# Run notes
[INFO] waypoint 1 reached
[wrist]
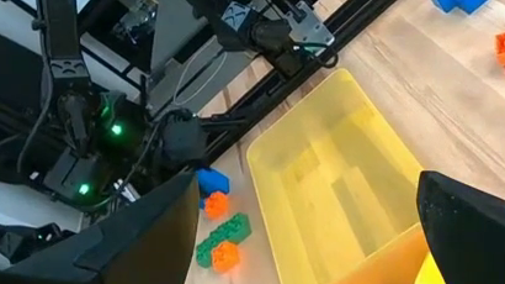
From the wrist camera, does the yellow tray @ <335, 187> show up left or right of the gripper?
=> Hmm, right.
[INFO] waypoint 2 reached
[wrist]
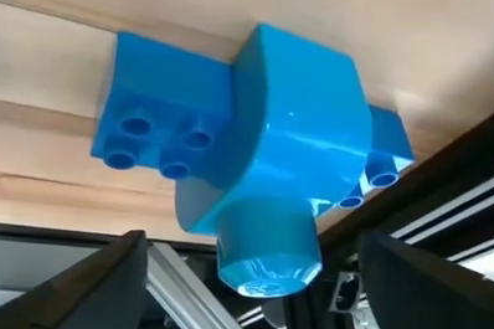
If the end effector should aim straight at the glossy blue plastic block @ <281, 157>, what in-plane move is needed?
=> 0.3 cm right and 2.7 cm up should do it.
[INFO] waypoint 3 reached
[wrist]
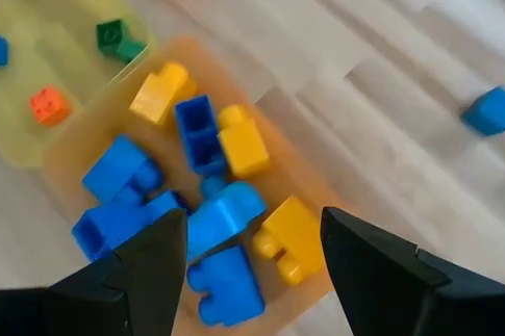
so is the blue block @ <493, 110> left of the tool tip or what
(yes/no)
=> no
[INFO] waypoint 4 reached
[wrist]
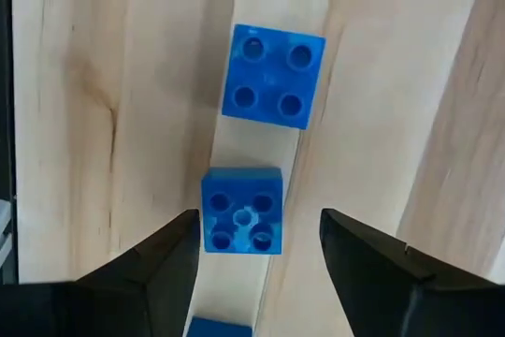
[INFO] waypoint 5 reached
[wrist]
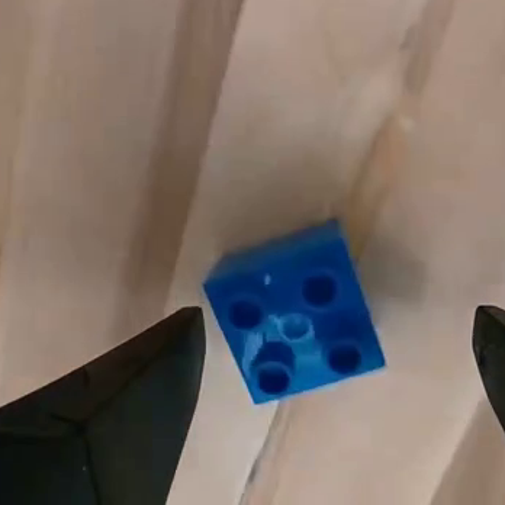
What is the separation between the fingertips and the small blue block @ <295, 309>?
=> Roughly 1.7 cm.
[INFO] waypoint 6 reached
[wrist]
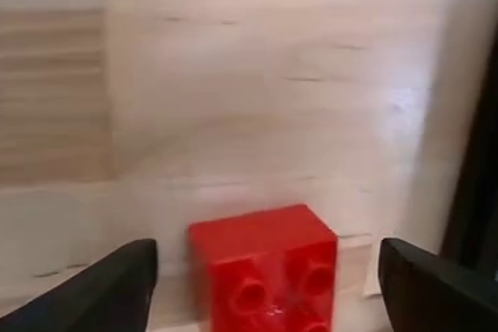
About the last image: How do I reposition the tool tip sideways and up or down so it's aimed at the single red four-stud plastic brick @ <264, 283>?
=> Jog 0.3 cm left and 0.1 cm down.
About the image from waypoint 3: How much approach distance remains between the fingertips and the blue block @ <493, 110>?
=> Looks like 19.1 cm.
